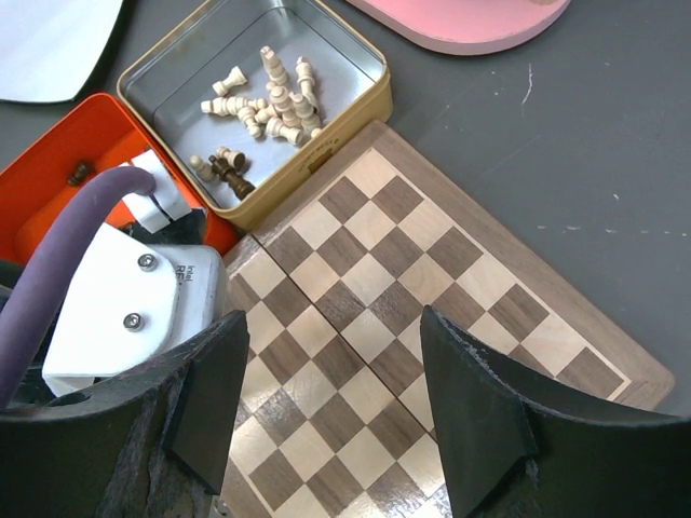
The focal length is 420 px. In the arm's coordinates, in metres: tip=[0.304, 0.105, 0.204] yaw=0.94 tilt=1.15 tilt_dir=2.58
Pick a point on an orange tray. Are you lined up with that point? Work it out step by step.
Orange tray: at (99, 132)
Where the gripper would land if lowered straight down: (374, 351)
Error right in the image ≈ -0.262 m
Error up in the image ≈ 0.208 m
Image right, in the arm's axes = (cos(yaw), sin(yaw)) = (cos(0.94), sin(0.94)) = (0.590, 0.808)
Image up, in the arm's axes = (-sin(yaw), cos(yaw)) = (-0.808, 0.590)
Move = error right · image right + error up · image up = -0.262 · (0.590, 0.808) + 0.208 · (-0.808, 0.590) = (-0.323, -0.089) m
Target = tip + move = (0.304, 0.105) + (-0.323, -0.089) = (-0.019, 0.016) m
Length of the move = √((-0.323)² + (-0.089)²) = 0.335 m
Lined up (within 0.02 m)? 0.335 ≥ 0.02, so no
